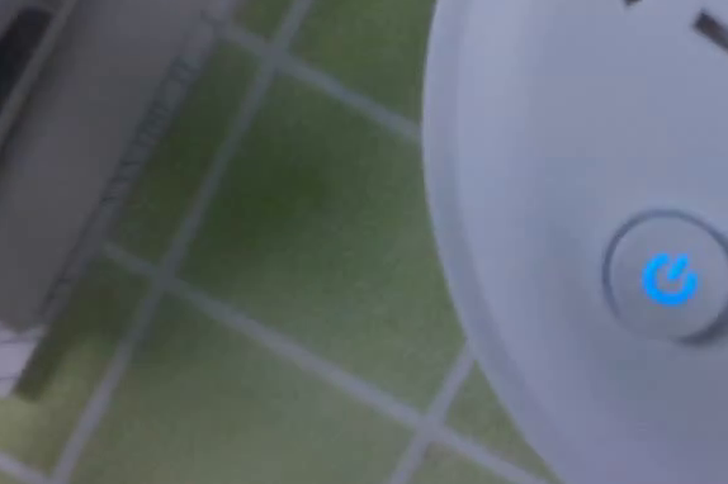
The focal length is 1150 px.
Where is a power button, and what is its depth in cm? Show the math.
Pixel: (671, 274)
Opposite edges: (669, 213), (669, 337)
Span in the image = 337 - 213 = 124 px
Physical span ≈ 1.6 cm
Distance = focal length × physical span / span in the image = 1150 × 1.6 / 124 = 14.8 cm
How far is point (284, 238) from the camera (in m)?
0.179
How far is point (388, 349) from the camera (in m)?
0.180
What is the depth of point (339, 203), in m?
0.177
